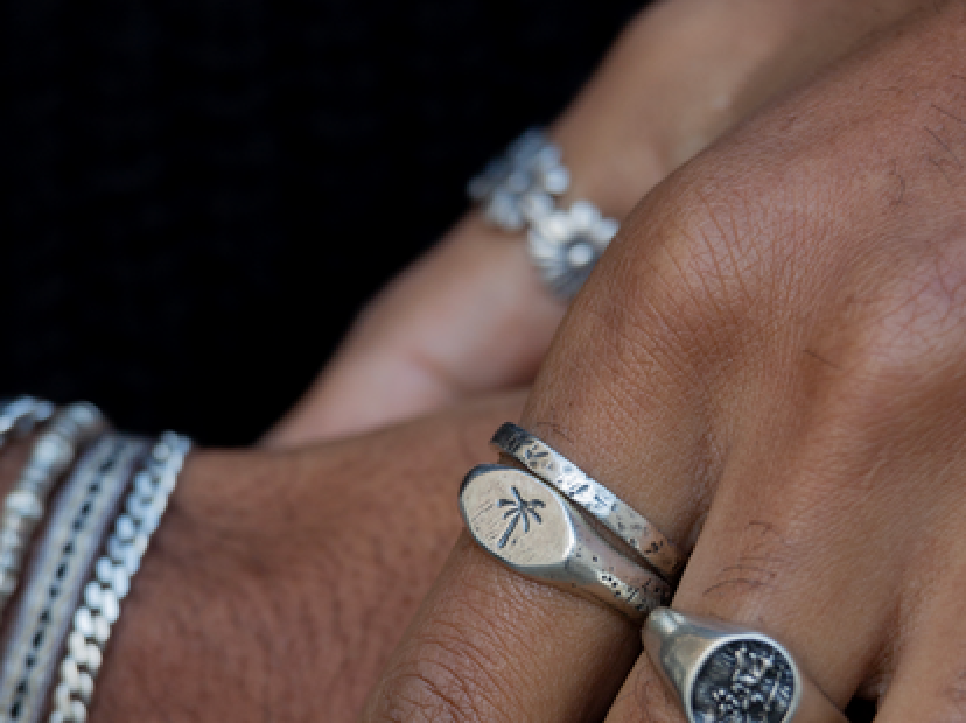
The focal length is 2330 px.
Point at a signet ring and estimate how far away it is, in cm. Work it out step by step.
Position in the image: (554, 542)
Endpoints: (465, 483), (656, 605)
Span in pixels = sqrt((656 - 465)^2 + (605 - 483)^2) = 227 px
True span ≈ 2.1 cm
Depth = focal length * true span / span in pixels = 2330 * 2.1 / 227 = 21.6 cm
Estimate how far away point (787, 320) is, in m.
0.21
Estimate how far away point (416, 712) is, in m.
0.21
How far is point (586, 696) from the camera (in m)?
0.22
